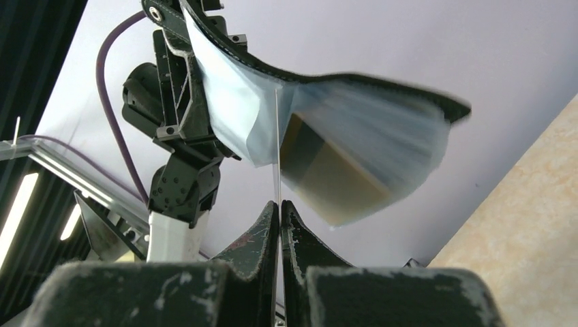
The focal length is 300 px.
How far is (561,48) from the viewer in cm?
53.4

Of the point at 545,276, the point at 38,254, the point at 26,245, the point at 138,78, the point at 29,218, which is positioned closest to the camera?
the point at 138,78

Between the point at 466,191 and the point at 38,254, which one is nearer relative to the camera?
the point at 466,191

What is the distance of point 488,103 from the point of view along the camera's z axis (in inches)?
22.50

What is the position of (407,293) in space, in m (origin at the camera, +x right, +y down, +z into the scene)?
(0.013, 0.014, 0.032)

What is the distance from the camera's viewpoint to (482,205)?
0.556m

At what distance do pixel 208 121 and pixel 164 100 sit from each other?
0.237ft

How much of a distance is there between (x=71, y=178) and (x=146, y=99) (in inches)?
22.80

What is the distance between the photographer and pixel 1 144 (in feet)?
2.158

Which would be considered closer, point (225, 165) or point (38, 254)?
point (225, 165)

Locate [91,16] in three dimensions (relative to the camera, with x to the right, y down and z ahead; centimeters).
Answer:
(-43.8, -33.2, 64.5)

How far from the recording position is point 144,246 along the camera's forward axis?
2.356 feet

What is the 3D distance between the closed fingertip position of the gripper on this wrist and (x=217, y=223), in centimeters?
60.4

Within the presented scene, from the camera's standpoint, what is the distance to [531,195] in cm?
46.5

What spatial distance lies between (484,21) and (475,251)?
16.69 inches

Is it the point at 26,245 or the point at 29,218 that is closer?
the point at 29,218

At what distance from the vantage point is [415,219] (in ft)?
2.122

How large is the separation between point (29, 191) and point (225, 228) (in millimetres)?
2622

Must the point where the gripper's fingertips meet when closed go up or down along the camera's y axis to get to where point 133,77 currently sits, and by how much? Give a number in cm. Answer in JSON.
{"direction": "up", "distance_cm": 11.2}

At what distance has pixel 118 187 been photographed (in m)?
0.731

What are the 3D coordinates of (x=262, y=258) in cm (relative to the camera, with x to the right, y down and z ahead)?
(-0.7, 2.4, 7.7)

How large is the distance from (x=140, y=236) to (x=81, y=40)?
0.473 meters

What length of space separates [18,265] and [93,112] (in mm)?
3274

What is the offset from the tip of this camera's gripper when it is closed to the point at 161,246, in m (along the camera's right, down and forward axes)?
(-0.142, 0.072, 0.188)

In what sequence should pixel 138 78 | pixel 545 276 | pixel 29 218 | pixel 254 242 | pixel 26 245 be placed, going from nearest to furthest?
pixel 254 242, pixel 138 78, pixel 545 276, pixel 29 218, pixel 26 245

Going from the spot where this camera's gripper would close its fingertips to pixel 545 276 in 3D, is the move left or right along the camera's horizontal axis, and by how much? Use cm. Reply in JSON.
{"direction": "right", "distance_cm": 33.2}

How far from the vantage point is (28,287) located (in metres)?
3.222
